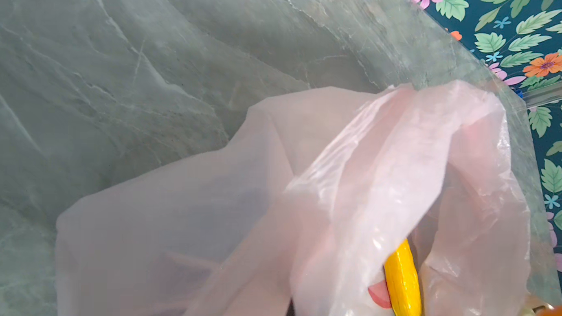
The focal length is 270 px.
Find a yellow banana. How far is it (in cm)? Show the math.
Location: (403, 286)
Edges: (389, 294), (419, 288)
Span in pixels = √((419 - 389)² + (294 - 288)²) = 31 px
Real span ≈ 2.9 cm
Depth = focal length × real span / span in pixels = 270 × 2.9 / 31 = 25.3 cm
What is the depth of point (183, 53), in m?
0.209
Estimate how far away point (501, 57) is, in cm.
61.0
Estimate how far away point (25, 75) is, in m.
0.154
